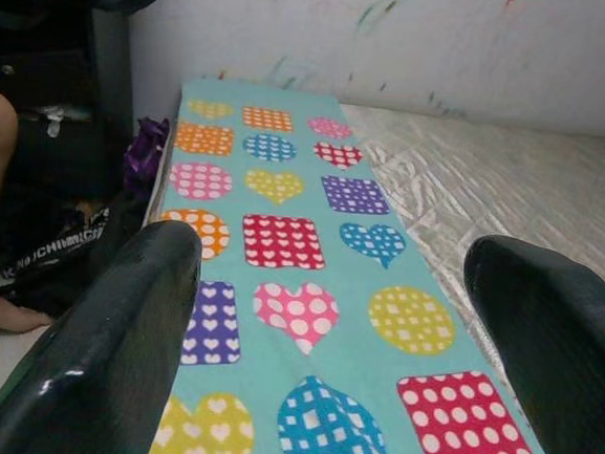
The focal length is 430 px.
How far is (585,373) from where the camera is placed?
6.3 cm

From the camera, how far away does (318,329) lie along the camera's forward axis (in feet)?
1.975

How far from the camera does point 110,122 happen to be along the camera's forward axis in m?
1.045

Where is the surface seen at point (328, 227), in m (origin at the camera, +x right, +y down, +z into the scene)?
(0.049, 0.000, 0.804)

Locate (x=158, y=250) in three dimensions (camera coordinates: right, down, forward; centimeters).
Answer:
(-2.8, 0.4, 8.3)

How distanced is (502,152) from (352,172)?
0.599m

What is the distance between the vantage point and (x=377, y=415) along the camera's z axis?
1.673 feet

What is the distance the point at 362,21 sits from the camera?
1.273 meters

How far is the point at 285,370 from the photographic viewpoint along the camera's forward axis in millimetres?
538

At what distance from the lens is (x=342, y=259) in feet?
2.412

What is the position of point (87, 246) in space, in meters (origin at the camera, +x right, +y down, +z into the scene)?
(-0.456, 0.042, 0.904)

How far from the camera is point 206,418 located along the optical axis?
46.8 centimetres

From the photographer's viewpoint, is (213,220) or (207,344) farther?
(213,220)

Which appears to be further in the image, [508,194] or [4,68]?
[508,194]

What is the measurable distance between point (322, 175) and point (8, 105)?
1.974 ft

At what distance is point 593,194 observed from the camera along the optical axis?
46.24 inches

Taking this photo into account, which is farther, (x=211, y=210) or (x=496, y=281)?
(x=211, y=210)

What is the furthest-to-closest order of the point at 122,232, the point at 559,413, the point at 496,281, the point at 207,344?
the point at 122,232, the point at 207,344, the point at 496,281, the point at 559,413

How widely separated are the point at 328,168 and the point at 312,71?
49.4 cm

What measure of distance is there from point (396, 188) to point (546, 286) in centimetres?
92.9

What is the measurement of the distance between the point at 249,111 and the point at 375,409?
2.801 ft

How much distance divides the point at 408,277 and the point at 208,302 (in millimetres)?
340

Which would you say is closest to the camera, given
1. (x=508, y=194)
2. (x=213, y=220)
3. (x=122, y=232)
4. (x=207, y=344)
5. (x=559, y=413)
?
(x=559, y=413)
